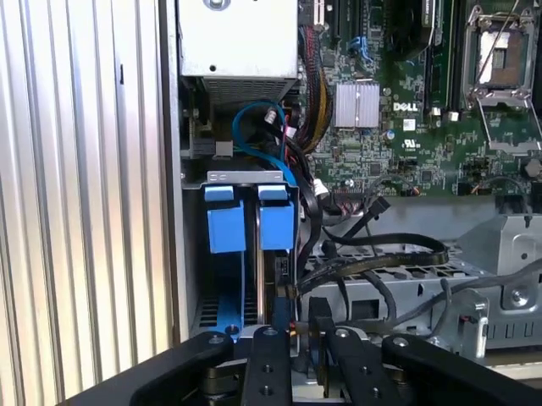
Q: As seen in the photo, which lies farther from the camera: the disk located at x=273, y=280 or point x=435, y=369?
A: The disk located at x=273, y=280.
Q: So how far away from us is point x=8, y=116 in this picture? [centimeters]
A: 31.3cm.
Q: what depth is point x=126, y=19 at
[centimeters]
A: 31.8cm.
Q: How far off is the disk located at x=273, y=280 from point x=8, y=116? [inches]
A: 11.8in.
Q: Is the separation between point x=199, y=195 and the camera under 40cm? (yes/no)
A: Yes.
